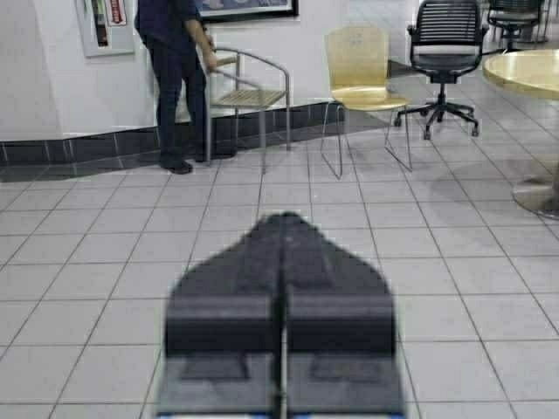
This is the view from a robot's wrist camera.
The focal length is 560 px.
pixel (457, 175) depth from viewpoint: 303 cm.
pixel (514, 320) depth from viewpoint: 194 cm.
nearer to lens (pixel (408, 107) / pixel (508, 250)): Pixel (508, 250).
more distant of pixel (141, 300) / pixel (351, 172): Pixel (351, 172).
